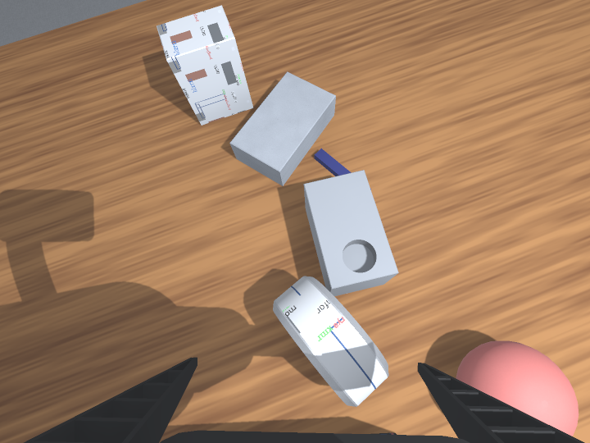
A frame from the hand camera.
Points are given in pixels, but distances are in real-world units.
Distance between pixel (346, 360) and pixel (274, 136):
7.7 inches
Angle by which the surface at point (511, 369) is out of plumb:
53 deg
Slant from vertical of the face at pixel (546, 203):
90 deg
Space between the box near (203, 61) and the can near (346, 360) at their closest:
7.4 inches
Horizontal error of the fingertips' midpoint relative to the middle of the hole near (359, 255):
2.9 inches
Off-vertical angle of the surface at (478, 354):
13 deg
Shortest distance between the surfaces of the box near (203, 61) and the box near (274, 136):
0.8 inches
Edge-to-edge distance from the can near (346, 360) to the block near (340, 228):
0.2 inches
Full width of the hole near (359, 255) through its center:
0.9 inches
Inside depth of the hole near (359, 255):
0.5 inches
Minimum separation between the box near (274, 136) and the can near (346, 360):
3.7 inches
